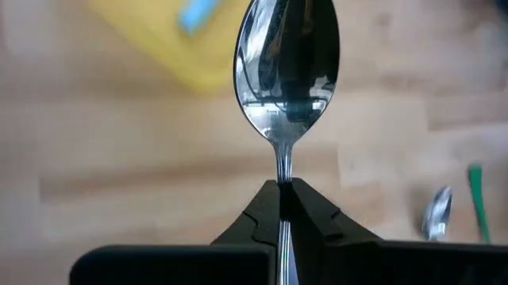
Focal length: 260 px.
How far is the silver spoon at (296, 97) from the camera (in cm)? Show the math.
Physical size ≈ 3.6 cm
Edge pixels: (236, 97), (331, 97)
Apparent size = 331 − 236 = 95 px
Depth = focal length × physical size / apparent size = 260 × 3.6 / 95 = 9.9 cm
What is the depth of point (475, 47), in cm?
30.6
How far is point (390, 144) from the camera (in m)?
0.259
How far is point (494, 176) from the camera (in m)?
0.305
